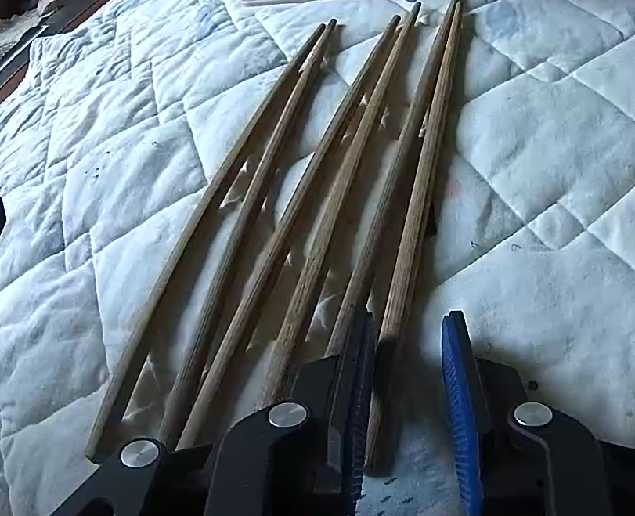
Question: Quick check: how far is the spot at pixel column 349, row 478 from the spot at pixel column 135, row 159?
A) 65.7cm
B) 35.8cm
C) 19.6cm
Answer: C)

Question: Tell me which of the spot at pixel column 255, row 19 and the spot at pixel column 626, row 52 is more distant from the lens.
A) the spot at pixel column 626, row 52
B) the spot at pixel column 255, row 19
Answer: B)

Question: Estimate depth: the spot at pixel column 138, row 131.
A) 24.0cm
B) 6.9cm
C) 12.9cm
Answer: A)

Question: i need the depth for the spot at pixel column 472, row 369
A) 9.6cm
B) 20.3cm
Answer: A)

Question: Measure how far the spot at pixel column 308, row 358 and the spot at pixel column 626, row 52 are from each other.
A) 21.3cm
B) 9.1cm
C) 13.9cm
Answer: A)

Question: If I'm looking through this camera, how far away is the spot at pixel column 349, row 478?
A) 11.2cm
B) 7.5cm
Answer: B)

